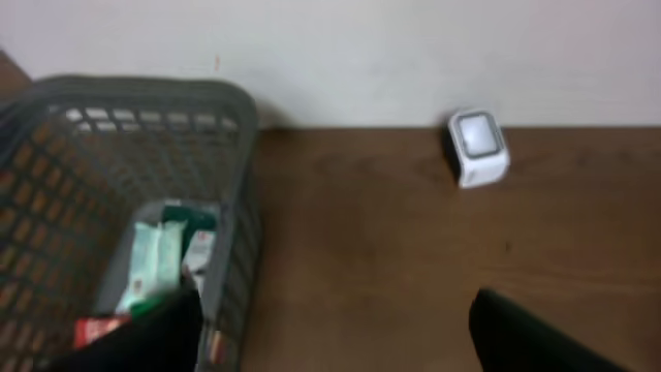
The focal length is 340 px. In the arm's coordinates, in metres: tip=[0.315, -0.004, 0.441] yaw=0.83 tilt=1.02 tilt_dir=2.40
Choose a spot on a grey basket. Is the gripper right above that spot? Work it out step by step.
Grey basket: pixel (134, 103)
Where the gripper would land: below the image
Offset right in the image ≈ -0.240 m
Offset up in the image ≈ 0.279 m
Image right, in the arm's axes = (cos(yaw), sin(yaw)) = (cos(0.83), sin(0.83)) = (0.675, 0.738)
Image up, in the arm's axes = (-sin(yaw), cos(yaw)) = (-0.738, 0.675)
Move = offset right · image right + offset up · image up = -0.240 · (0.675, 0.738) + 0.279 · (-0.738, 0.675) = (-0.368, 0.011) m
New position = tip + move = (0.315, -0.004) + (-0.368, 0.011) = (-0.053, 0.007) m
Length of the move = √((-0.368)² + 0.011²) = 0.368 m
Lined up (within 0.02 m)? 0.368 ≥ 0.02, so no
